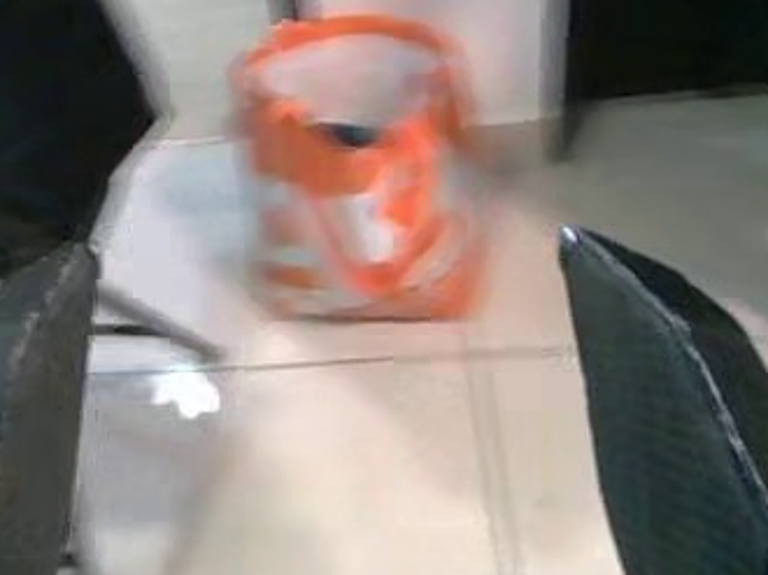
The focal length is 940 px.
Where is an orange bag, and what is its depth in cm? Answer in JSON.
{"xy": [359, 166], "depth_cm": 105.5}
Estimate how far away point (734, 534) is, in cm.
7.1
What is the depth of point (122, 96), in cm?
96.9
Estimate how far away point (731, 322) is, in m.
0.086
